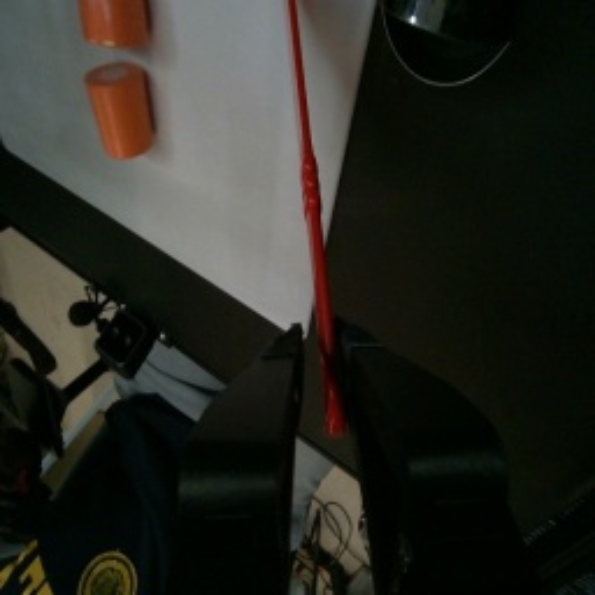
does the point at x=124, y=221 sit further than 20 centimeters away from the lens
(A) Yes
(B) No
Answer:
A
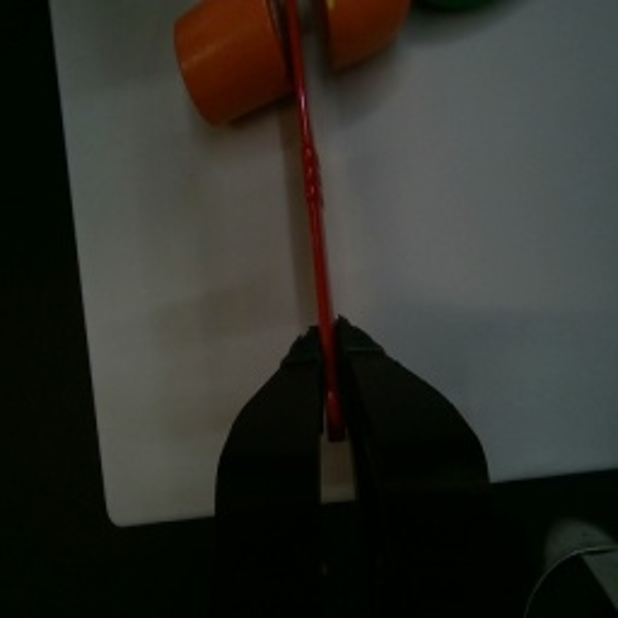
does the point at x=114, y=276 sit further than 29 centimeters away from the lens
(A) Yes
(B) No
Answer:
B
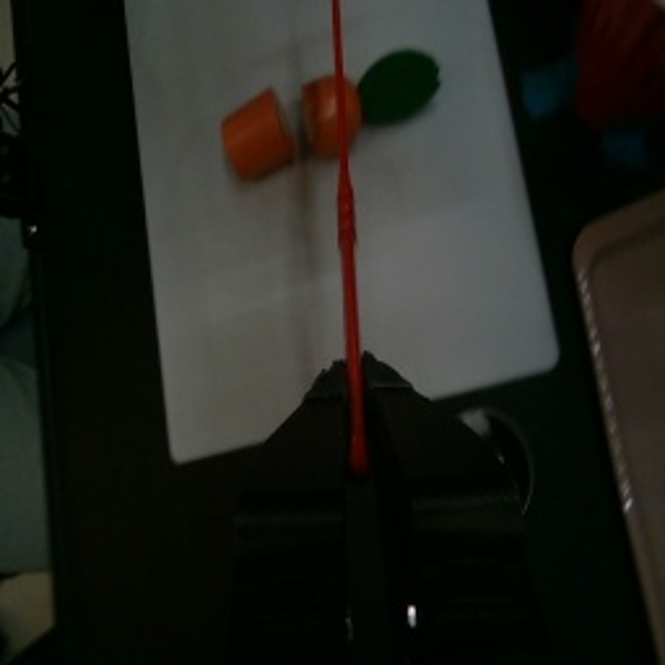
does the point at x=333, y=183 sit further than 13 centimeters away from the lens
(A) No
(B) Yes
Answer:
B
